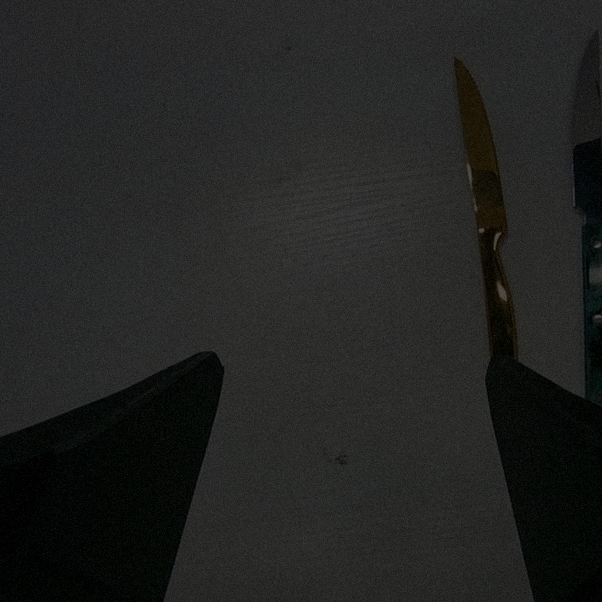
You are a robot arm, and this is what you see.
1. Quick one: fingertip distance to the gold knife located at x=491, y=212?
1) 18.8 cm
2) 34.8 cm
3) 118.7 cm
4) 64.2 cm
1) 18.8 cm
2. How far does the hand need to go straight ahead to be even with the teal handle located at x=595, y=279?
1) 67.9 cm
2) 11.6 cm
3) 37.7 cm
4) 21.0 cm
2) 11.6 cm
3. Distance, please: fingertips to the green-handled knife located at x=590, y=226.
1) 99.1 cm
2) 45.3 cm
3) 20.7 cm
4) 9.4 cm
3) 20.7 cm
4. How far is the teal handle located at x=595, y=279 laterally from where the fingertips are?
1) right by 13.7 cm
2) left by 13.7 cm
1) right by 13.7 cm
